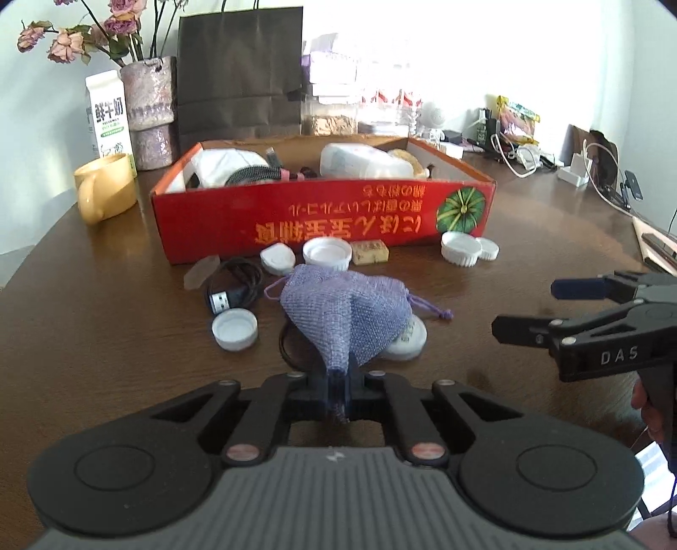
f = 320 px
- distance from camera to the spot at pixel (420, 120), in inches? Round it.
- roughly 29 inches
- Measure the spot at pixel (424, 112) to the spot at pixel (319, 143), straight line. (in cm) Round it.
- roughly 44 centimeters
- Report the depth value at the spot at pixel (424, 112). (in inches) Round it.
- roughly 28 inches
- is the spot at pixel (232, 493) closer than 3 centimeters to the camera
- no
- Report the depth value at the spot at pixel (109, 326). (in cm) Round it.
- roughly 20 centimeters
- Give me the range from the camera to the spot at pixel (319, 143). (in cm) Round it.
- roughly 44 centimeters
